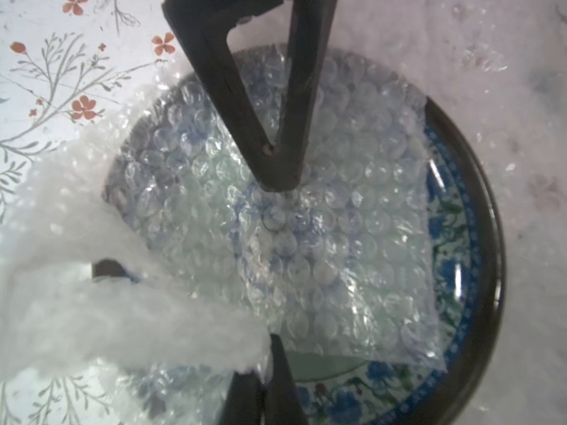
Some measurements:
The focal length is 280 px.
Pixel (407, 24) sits 14 cm from the camera.
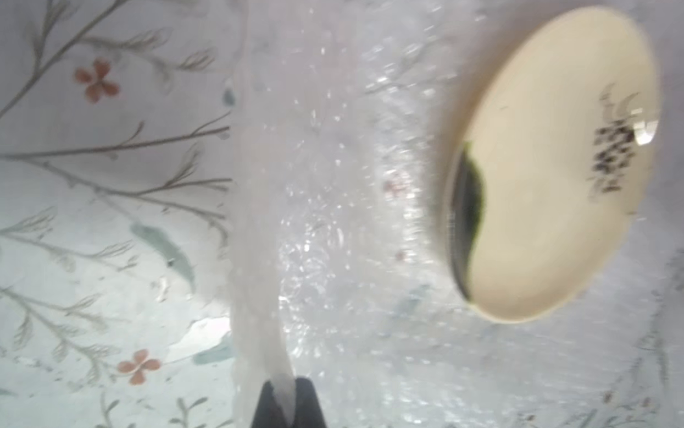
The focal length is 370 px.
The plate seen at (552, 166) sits 21 cm from the camera.
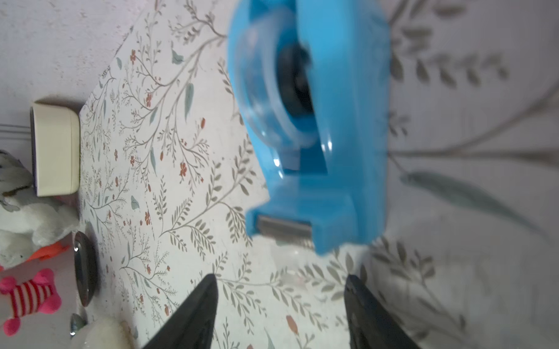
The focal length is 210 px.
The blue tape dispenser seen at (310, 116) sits 7 cm from the camera.
